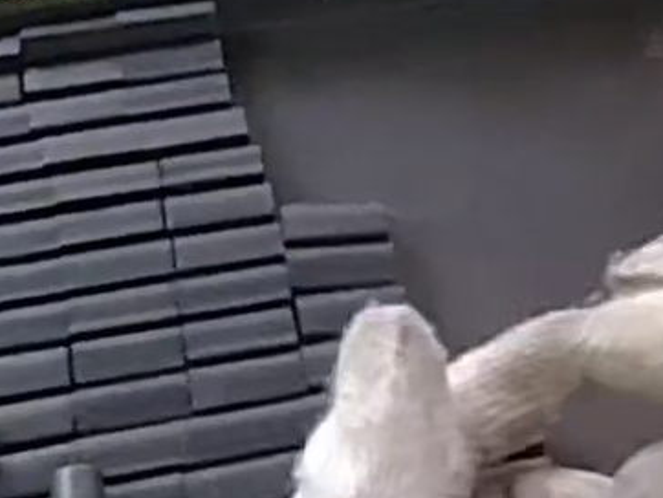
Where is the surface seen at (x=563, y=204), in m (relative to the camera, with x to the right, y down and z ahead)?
(0.075, -0.015, 0.418)

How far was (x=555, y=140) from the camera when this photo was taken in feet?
1.428

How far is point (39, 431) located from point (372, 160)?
141 millimetres

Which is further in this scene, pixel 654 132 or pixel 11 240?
pixel 654 132

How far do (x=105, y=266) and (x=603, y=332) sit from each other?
0.187 meters

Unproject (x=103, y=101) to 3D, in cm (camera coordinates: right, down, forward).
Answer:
(-7.5, -4.8, 41.9)

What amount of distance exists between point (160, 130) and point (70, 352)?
82 mm

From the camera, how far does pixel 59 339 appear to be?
37.7 cm

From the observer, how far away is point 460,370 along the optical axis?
0.293 meters

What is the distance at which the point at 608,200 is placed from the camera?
1.375 feet

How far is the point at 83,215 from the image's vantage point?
0.396 m

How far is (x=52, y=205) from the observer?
1.303 feet

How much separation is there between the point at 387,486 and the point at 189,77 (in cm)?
22.6

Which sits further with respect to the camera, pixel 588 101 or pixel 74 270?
pixel 588 101

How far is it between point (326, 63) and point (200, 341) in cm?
12.6

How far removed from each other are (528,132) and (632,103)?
3.8 cm

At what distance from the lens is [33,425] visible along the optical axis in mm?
359

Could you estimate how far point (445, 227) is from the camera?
41.0 cm

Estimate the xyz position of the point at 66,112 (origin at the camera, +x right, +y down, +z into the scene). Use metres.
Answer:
(-0.086, -0.044, 0.418)

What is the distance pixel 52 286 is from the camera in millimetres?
385
